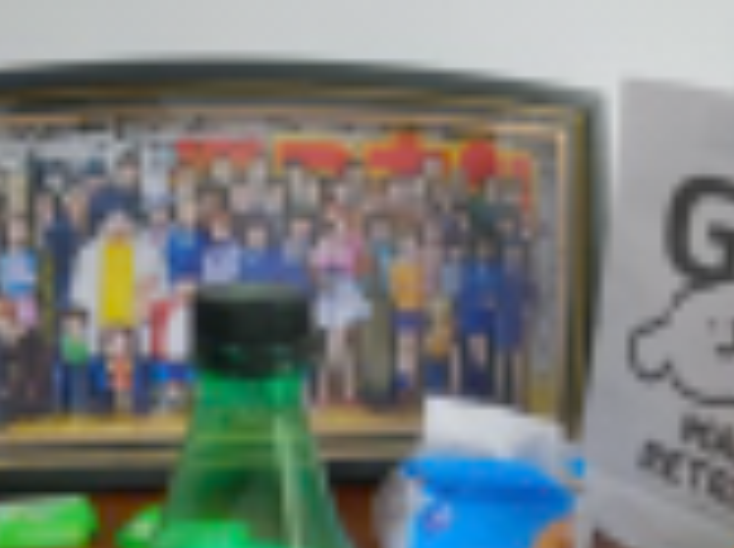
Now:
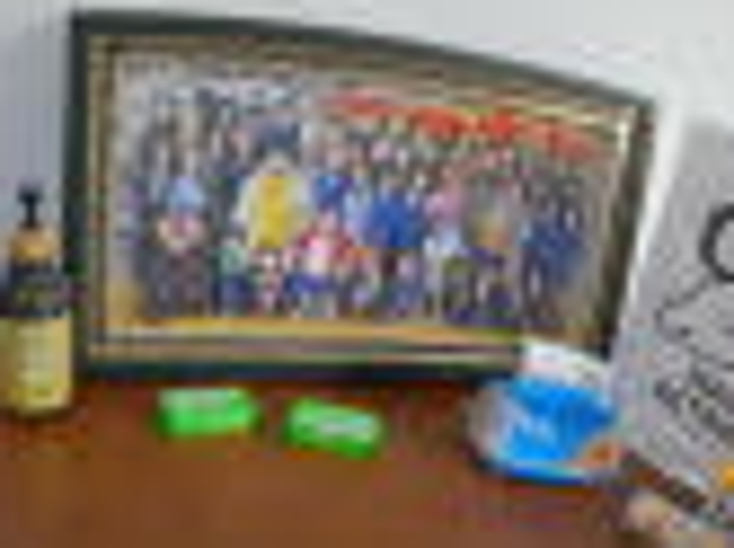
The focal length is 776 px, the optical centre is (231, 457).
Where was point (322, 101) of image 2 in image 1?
[169, 149]
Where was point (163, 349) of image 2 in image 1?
[7, 457]
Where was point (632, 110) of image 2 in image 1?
[571, 112]
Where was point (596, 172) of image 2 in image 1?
[540, 197]
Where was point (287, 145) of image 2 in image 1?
[129, 205]
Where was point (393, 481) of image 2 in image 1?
out of view
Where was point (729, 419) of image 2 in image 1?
out of view
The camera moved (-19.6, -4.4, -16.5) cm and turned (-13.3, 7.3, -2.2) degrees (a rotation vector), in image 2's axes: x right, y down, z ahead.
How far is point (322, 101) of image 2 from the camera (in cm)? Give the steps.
In image 1: (169, 149)
Lens distortion: too large to triangulate
Estimated depth ≈ 67.0 cm
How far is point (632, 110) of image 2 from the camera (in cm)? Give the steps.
In image 1: (571, 112)
Lens distortion: too large to triangulate
Estimated depth ≈ 69.7 cm
